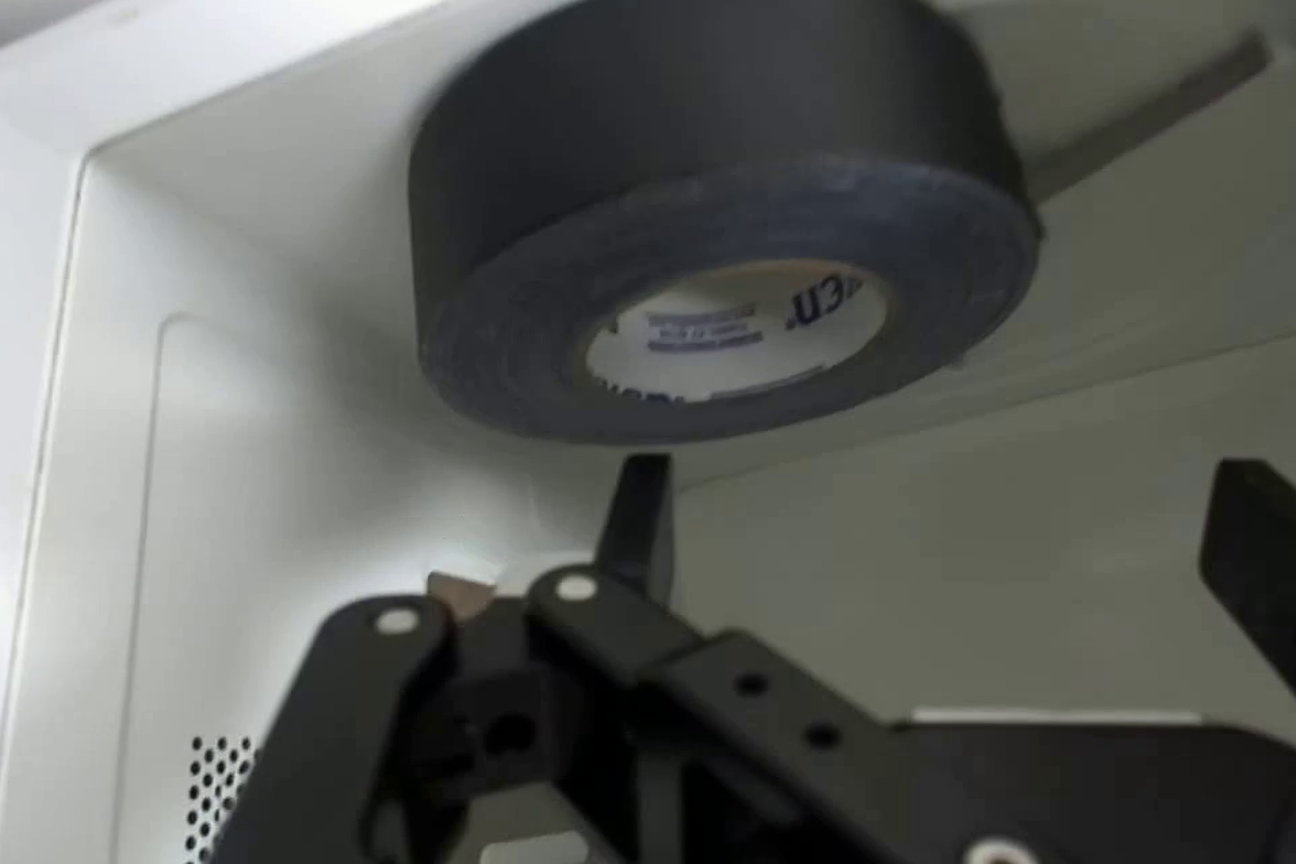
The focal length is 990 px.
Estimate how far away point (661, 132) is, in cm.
19.1
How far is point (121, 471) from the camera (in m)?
0.220
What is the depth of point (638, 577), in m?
0.121
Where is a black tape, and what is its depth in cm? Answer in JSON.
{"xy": [726, 207], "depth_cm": 19.6}
